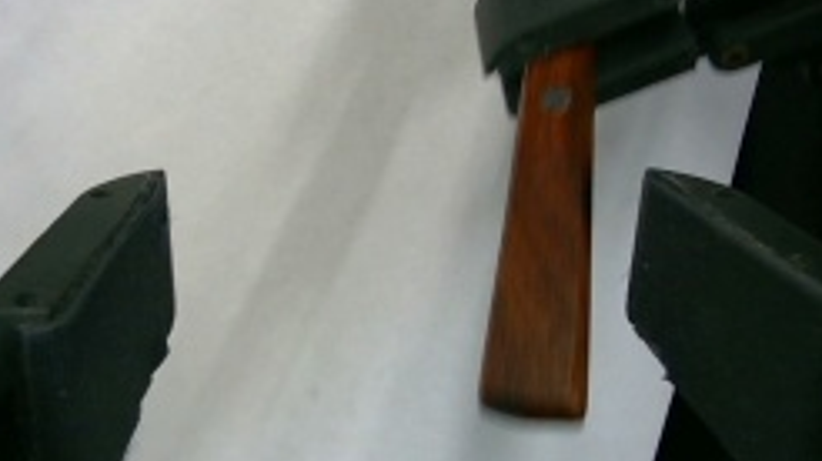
Operator: What is the distance between the camera and the wooden handle? Use centimeters.
Robot: 11.9 cm.
Operator: Quick check: width of the wooden handle? Use centimeters.
Robot: 1.4 cm.
